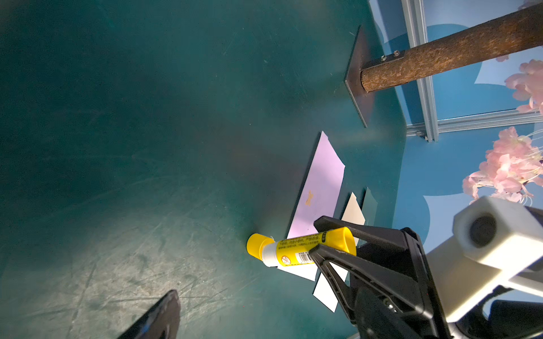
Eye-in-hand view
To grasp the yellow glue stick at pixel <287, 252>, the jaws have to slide right.
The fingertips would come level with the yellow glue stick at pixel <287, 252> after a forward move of 0.071 m.
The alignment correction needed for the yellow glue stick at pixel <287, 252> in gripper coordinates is 0.018 m to the right and 0.051 m down.
